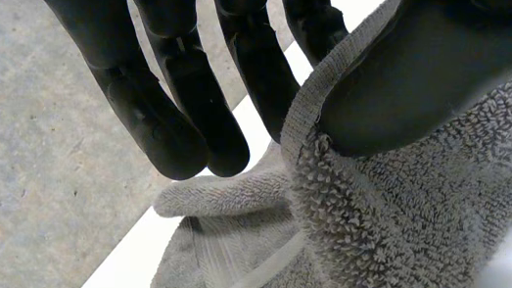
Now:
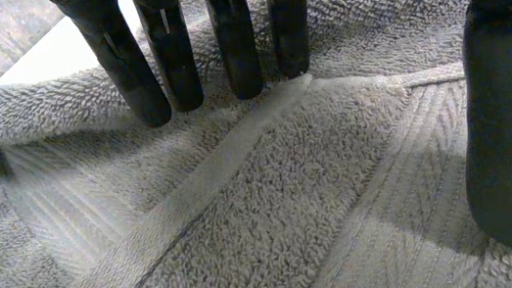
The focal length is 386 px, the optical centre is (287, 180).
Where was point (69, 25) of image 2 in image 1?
[241, 112]
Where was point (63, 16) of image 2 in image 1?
[237, 103]
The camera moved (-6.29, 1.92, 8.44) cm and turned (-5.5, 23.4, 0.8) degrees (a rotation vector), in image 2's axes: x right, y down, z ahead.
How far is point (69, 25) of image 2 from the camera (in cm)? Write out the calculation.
Match in image 1: (241, 112)
Lens distortion: small
Without the rotation = (241, 112) rotated by (5.5, -23.4, -0.8) degrees = (57, 61)
Shift in y = 61 − 25 = 36 px
Pixels from centre = 61 − 180 = -119 px
Depth = (focal length × move down − pixels from centre × move ahead) ÷ shift = (386 × 1.92 − (-119) × 8.44) ÷ 36 = (741.12 − (-1004.36)) ÷ 36 = 1745.48 ÷ 36 = 48.5 cm
